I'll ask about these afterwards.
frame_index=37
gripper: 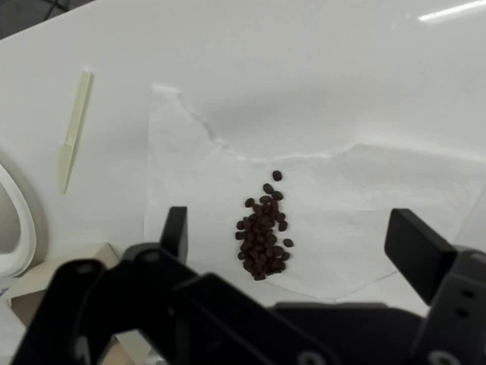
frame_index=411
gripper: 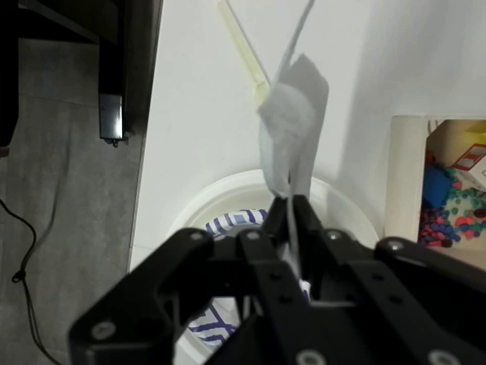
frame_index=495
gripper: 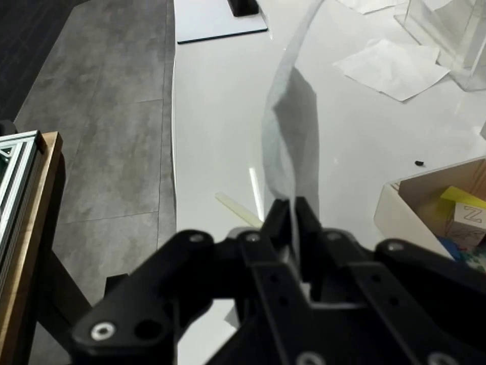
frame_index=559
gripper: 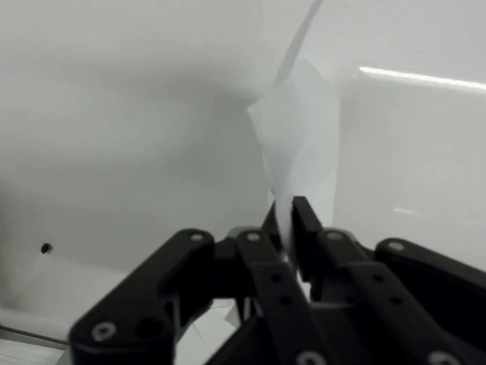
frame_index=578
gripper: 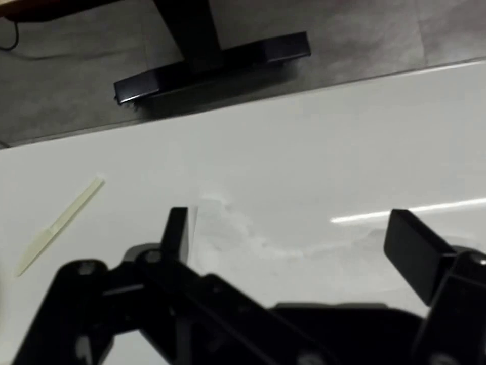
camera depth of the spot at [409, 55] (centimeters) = 121
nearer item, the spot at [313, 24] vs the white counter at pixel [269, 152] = white counter at pixel [269, 152]
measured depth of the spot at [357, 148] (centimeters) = 40
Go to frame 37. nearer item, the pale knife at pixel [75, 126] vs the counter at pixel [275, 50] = counter
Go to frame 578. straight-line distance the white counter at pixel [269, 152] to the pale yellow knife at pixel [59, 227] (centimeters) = 25
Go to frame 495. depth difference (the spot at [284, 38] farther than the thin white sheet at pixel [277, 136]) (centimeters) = 63
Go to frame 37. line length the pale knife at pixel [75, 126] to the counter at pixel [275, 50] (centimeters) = 21
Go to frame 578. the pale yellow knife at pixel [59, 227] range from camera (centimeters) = 41
